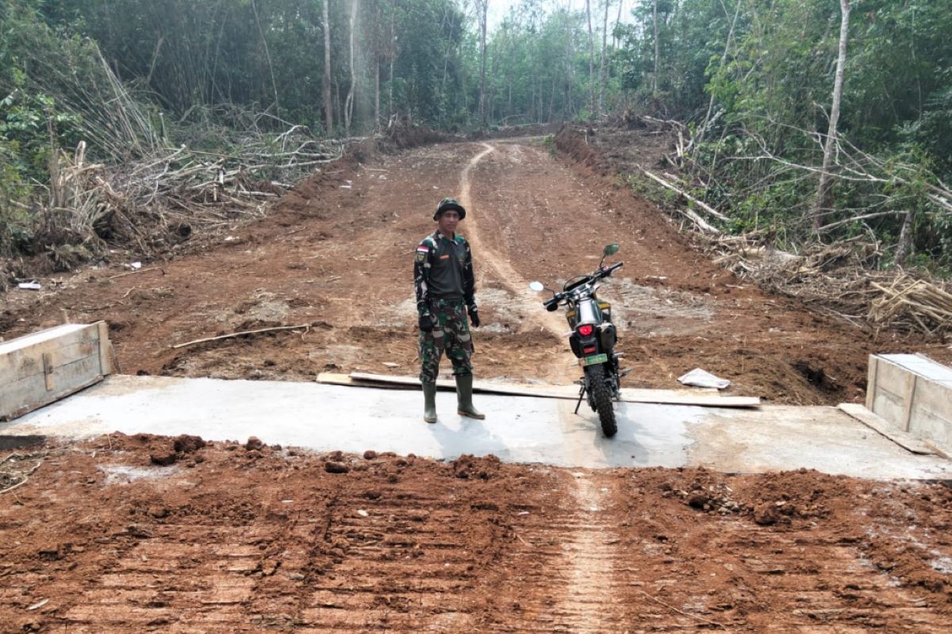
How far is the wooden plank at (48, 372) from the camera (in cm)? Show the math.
Endpoints: (46, 353), (50, 391)
Actual span: about 30.7 cm
Span in the image = sqrt((50 - 46)^2 + (391 - 353)^2) = 38 px
Focal length: about 670 px
Distance = focal length * actual span / span in the image = 670 * 30.7 / 38 = 541.3 cm
